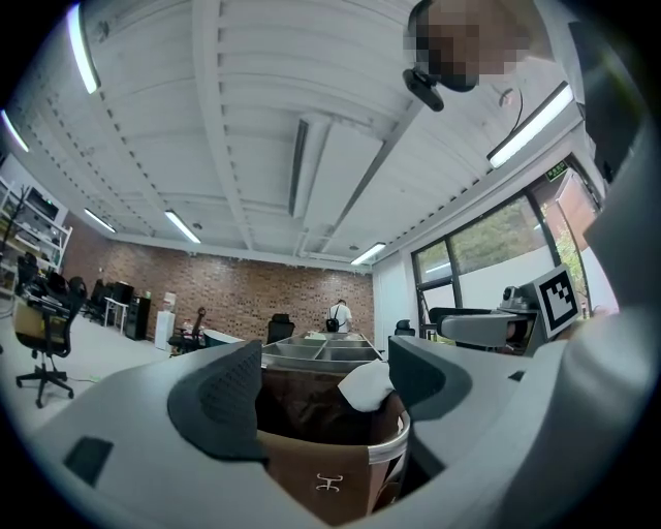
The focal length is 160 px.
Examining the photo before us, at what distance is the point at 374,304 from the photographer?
446.3 cm

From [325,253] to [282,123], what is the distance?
3.216m

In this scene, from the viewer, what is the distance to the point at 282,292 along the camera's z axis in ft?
12.675

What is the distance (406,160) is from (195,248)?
499.6cm

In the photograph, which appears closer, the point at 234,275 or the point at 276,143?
the point at 276,143

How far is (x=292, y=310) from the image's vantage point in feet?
12.473

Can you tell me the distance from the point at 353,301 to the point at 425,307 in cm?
189.6

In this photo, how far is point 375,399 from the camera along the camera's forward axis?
0.875 feet

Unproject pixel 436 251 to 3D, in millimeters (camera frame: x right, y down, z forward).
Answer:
(2344, -236, 3023)

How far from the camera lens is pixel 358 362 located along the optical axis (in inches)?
16.82

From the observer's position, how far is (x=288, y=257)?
4.152 metres

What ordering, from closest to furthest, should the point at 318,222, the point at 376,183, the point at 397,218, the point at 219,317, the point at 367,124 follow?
the point at 367,124 < the point at 376,183 < the point at 318,222 < the point at 397,218 < the point at 219,317

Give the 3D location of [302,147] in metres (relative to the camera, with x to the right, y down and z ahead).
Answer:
(-0.248, -1.058, 1.232)

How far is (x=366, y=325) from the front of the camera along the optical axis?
13.738 feet

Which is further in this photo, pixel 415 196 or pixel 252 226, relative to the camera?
pixel 252 226

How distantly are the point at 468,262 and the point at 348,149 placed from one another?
2813 mm

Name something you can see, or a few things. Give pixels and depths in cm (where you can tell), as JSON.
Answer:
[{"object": "cloth", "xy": [368, 383], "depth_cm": 31.3}, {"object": "person", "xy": [339, 315]}]

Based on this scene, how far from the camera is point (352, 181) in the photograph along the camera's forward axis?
162.2cm
